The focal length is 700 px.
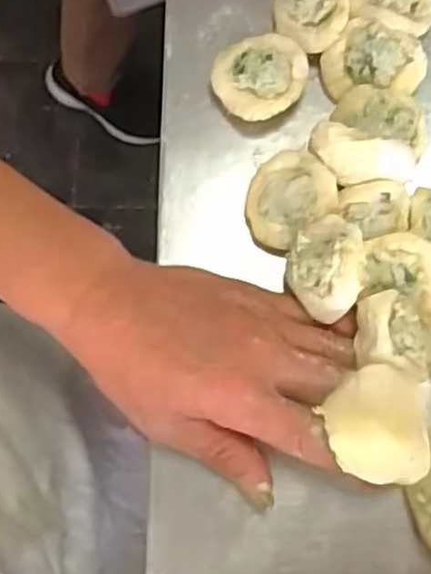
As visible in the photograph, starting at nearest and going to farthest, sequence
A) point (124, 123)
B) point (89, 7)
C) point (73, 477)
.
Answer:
point (73, 477) → point (89, 7) → point (124, 123)

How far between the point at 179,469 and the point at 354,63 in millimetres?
251

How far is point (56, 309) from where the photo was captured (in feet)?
1.185

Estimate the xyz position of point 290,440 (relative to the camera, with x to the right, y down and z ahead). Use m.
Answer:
(0.037, 0.074, 0.345)

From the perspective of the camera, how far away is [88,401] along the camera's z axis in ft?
1.928

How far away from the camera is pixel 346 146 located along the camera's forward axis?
1.225ft

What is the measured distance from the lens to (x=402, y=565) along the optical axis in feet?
1.221

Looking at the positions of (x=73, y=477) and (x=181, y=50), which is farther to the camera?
(x=73, y=477)

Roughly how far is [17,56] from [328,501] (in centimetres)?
129.1

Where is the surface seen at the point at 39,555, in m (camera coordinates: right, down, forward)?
(-0.107, 0.165, 0.465)

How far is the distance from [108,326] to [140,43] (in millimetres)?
894

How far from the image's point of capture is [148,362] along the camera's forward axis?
34.6 centimetres

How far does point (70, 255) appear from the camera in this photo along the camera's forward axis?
35.7 cm

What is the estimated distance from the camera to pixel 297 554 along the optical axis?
378 millimetres

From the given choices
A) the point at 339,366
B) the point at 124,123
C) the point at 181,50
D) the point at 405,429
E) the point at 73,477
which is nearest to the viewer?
the point at 405,429

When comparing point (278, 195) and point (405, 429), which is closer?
point (405, 429)

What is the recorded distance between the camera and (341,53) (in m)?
0.408

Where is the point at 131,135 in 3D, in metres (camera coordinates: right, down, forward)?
(-0.161, -0.292, 1.352)

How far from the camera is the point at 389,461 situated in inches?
12.79

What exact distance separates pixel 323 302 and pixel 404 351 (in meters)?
0.048

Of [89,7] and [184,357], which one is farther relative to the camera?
[89,7]

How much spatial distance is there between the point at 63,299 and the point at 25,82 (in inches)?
47.22

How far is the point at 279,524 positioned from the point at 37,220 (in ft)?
0.660
